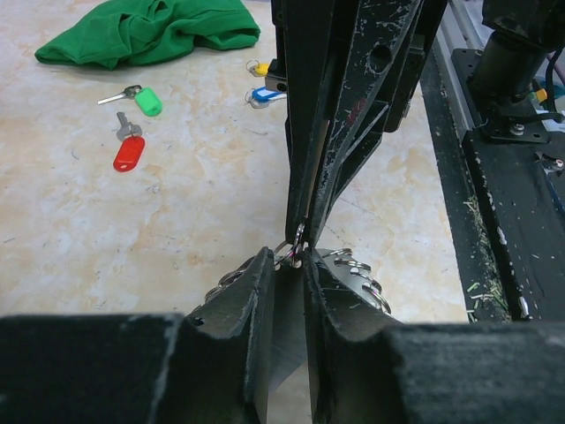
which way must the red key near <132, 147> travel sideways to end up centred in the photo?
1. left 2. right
2.
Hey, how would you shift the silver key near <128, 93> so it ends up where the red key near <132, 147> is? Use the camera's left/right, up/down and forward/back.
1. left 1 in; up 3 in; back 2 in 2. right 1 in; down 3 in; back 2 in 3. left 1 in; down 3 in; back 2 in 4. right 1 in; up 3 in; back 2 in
2.
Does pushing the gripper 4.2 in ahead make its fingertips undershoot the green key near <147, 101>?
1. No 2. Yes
2.
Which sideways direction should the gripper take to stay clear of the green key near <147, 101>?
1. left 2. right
2.
